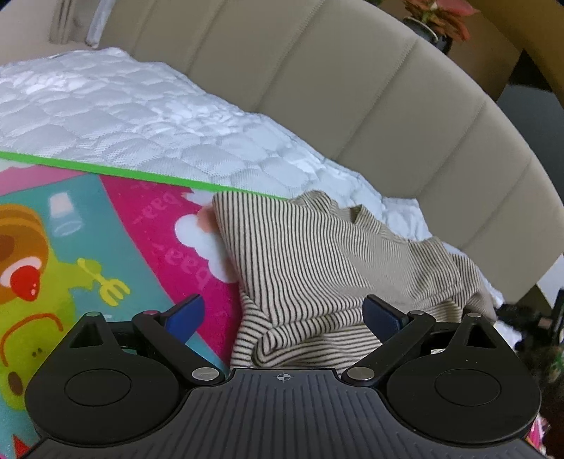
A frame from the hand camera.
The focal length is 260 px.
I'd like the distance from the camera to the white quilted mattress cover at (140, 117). 27.2 cm
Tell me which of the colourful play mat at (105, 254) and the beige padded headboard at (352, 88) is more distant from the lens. The beige padded headboard
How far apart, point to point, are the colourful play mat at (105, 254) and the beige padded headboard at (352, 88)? 43.9 cm
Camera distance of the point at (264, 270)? 17.4 cm
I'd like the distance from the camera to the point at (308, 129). 45.2 cm
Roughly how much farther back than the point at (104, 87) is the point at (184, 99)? 8.5 cm
